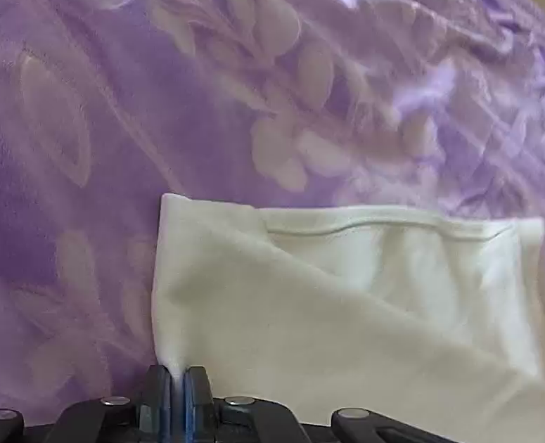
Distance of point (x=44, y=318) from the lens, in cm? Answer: 12.9 centimeters
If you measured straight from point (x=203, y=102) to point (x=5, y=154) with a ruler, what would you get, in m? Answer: 0.096 meters
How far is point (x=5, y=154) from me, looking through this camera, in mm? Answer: 134 millimeters
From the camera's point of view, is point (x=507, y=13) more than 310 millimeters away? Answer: Yes
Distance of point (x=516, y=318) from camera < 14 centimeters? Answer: No
